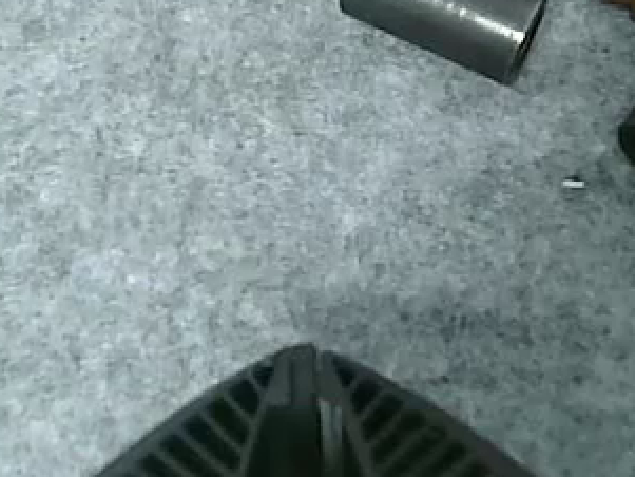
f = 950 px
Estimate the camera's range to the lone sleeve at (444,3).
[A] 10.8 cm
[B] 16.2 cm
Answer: B
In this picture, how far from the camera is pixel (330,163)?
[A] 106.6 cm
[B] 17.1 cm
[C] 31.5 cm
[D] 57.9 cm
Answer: B
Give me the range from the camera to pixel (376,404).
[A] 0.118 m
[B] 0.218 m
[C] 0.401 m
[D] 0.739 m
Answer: A
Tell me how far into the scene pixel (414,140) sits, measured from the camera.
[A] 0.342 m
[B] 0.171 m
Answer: B
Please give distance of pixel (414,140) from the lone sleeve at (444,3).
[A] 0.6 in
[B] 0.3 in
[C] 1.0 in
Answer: C
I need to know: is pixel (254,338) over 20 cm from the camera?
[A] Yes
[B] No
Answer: B
